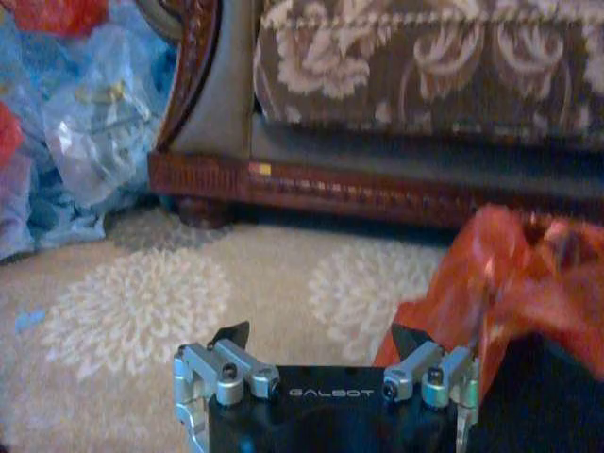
| the point at (x=356, y=41) depth value | 0.624 m. |
| the point at (x=356, y=41) / the point at (x=171, y=135) distance | 0.482 m. |
| the point at (x=543, y=256) range from camera | 0.308 m. |
| the point at (x=35, y=108) z-depth | 0.740 m. |
| camera-nearest of the point at (x=295, y=38) and the point at (x=83, y=132) | The point at (x=295, y=38). |
| depth of the point at (x=99, y=137) | 0.754 m. |
